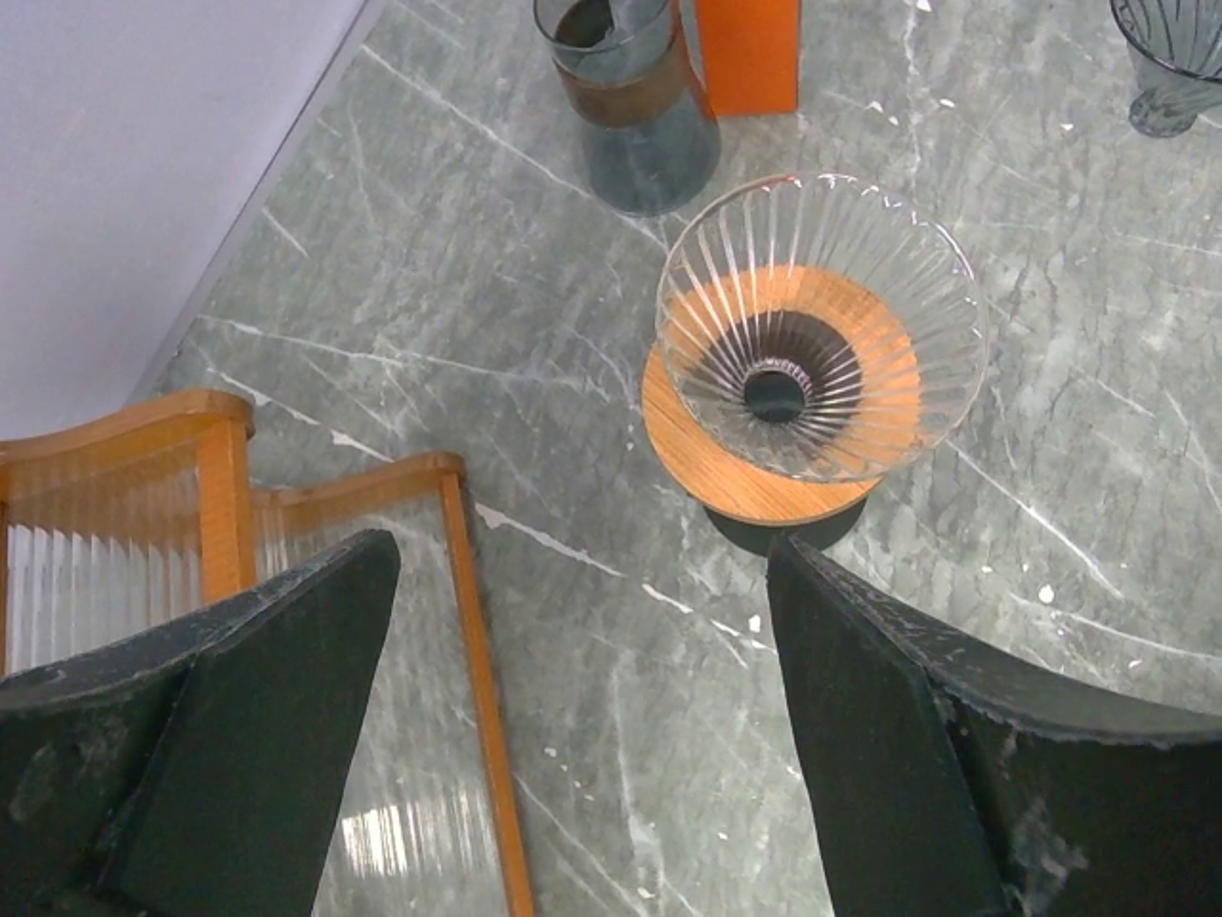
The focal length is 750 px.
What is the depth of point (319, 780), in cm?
11.3
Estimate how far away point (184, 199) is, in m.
0.54
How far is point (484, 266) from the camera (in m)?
0.49
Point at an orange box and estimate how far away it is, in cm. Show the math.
Pixel: (749, 37)
Opposite edges: (703, 58), (799, 58)
Span in the image = 799 - 703 = 96 px
Actual span ~ 5.5 cm
Distance from the camera = focal length * actual span / span in the image = 750 * 5.5 / 96 = 43.0 cm
